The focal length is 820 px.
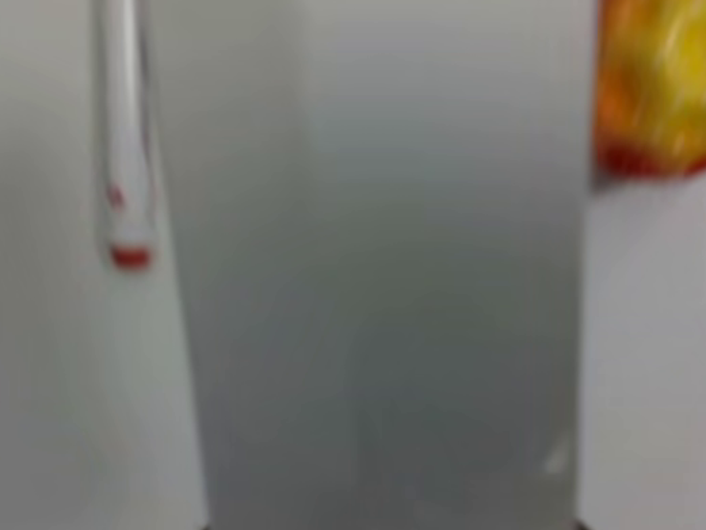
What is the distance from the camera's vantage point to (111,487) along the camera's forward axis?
12.02 inches

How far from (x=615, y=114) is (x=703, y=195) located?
0.182 ft

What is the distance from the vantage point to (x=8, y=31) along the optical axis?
11.41 inches

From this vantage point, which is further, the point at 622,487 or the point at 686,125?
the point at 622,487

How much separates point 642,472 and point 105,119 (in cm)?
22.6

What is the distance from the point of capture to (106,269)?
298mm

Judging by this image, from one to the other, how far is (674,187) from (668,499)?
0.354 ft

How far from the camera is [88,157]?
0.963 feet

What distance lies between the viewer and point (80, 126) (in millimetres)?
292

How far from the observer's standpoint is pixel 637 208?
282 mm

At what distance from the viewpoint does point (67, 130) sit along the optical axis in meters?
0.293

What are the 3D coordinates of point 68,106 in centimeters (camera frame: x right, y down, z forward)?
(-10.1, -5.6, 29.2)

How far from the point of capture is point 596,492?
0.961ft

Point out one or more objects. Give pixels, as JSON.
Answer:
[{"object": "box", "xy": [378, 293]}]

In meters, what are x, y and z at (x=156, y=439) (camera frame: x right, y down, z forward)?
(-0.072, 0.064, 0.303)

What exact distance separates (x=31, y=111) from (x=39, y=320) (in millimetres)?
75

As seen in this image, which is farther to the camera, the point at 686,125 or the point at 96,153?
the point at 96,153
